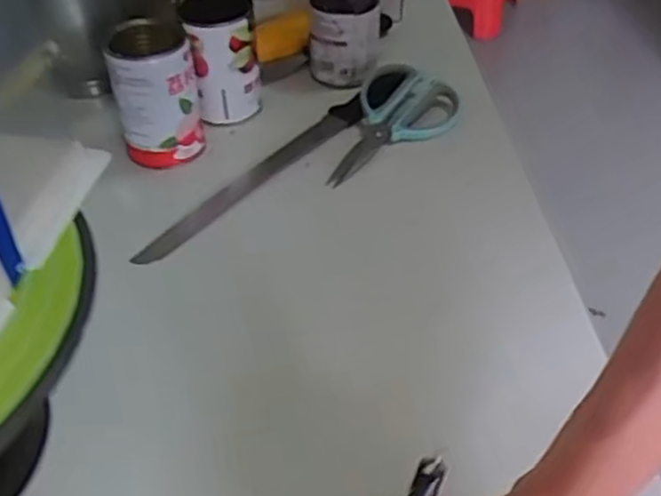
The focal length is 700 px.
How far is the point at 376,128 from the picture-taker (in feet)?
2.198

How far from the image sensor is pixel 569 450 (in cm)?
32.9

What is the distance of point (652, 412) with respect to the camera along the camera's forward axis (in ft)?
1.058

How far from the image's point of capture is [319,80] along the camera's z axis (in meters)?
0.753

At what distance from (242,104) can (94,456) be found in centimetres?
36.8

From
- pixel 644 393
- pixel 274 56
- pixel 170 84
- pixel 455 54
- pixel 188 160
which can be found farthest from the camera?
pixel 455 54

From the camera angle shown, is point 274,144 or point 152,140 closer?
point 152,140

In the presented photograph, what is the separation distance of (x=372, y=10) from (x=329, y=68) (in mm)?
76

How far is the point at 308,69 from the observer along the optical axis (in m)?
0.768

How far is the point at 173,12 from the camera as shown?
0.669 meters

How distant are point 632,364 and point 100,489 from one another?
1.081 feet

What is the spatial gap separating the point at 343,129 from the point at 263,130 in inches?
3.21

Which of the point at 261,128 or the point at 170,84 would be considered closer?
the point at 170,84

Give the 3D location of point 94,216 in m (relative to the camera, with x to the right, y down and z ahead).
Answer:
(-0.218, -0.029, 0.646)

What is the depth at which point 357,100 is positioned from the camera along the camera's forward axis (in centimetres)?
72.3

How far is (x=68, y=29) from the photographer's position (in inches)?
26.42

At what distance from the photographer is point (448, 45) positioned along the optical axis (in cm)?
124.4

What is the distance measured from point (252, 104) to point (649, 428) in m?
0.488

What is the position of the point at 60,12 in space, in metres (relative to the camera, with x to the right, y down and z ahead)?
(-0.251, -0.220, 0.650)

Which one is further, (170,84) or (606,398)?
(170,84)

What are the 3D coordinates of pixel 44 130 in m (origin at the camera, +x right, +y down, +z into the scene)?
(-0.295, -0.122, 0.722)

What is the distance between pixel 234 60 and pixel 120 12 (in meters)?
0.133

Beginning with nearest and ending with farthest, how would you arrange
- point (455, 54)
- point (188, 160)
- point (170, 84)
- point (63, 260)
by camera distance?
point (63, 260) < point (170, 84) < point (188, 160) < point (455, 54)
